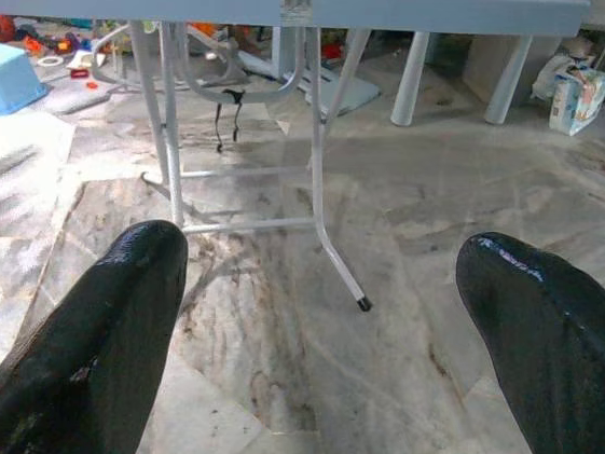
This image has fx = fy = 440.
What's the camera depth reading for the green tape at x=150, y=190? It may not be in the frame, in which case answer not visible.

not visible

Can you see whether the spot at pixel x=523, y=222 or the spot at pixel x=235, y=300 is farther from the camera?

The spot at pixel x=523, y=222.

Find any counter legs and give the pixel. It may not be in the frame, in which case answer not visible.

x=317, y=169

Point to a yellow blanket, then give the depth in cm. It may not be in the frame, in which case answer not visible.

not visible

